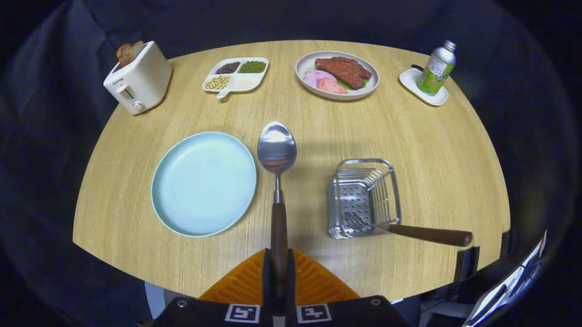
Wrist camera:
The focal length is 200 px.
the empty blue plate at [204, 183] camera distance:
344 mm
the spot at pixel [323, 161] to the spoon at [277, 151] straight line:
178 mm
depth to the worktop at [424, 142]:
367 mm
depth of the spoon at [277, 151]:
193 mm
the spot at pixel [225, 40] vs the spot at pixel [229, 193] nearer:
the spot at pixel [229, 193]
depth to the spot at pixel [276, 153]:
193 mm
